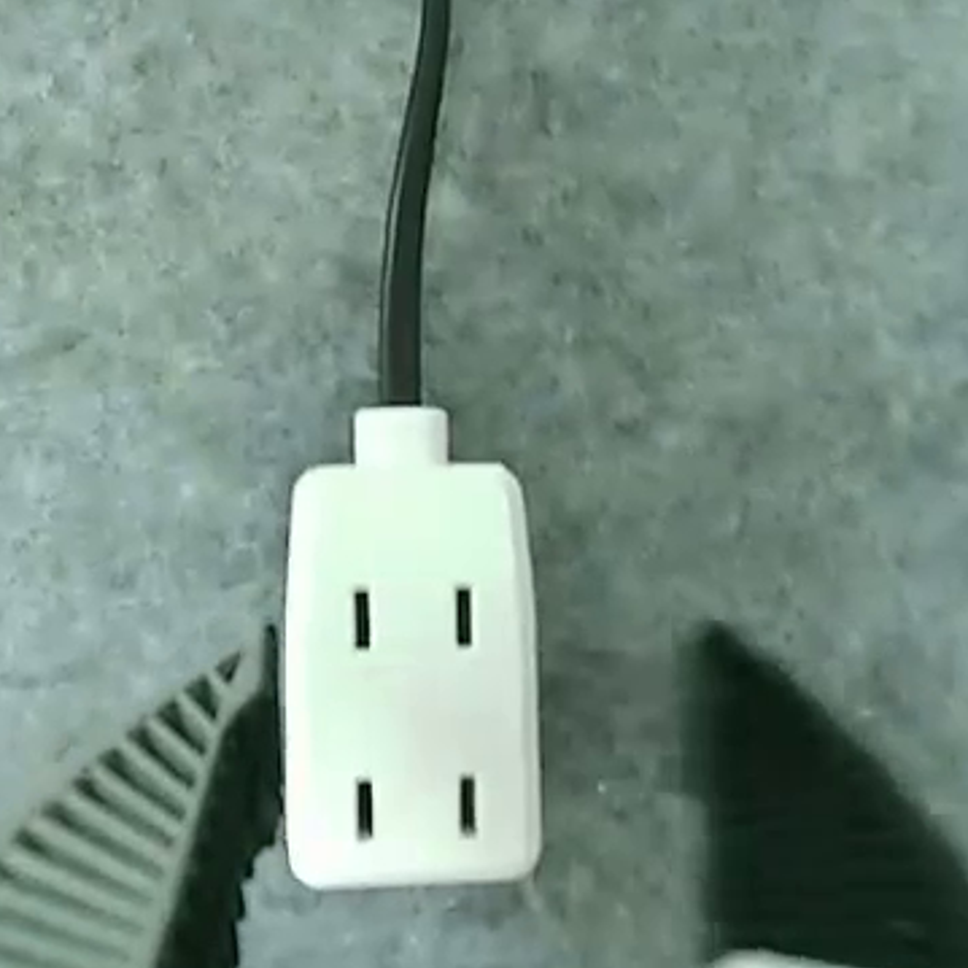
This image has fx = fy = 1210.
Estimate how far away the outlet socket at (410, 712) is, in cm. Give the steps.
Physical span ≈ 5.5 cm
Opposite edges: (402, 407), (415, 881)
Span in pixels = √((415 - 402)² + (881 - 407)²) = 474 px
Depth = focal length × physical span / span in pixels = 1210 × 5.5 / 474 = 14.0 cm
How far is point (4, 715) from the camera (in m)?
0.158
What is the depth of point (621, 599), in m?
0.161
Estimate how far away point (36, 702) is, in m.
0.158
